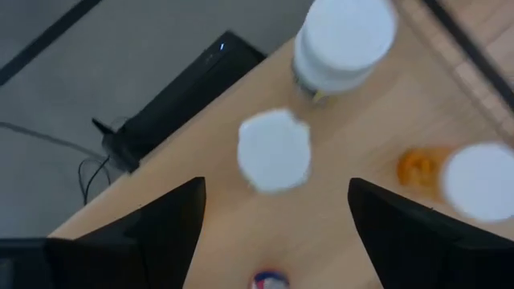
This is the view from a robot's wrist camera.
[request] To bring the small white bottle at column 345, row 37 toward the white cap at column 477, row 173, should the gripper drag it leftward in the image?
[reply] no
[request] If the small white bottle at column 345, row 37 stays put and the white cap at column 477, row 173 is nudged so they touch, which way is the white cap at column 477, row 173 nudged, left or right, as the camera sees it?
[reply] left
